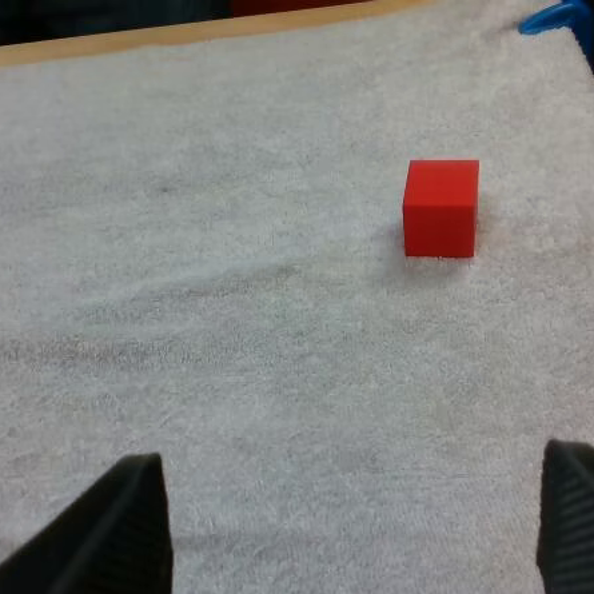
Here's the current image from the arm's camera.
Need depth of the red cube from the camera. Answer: That's 431mm.
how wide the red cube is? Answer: Just about 39mm.
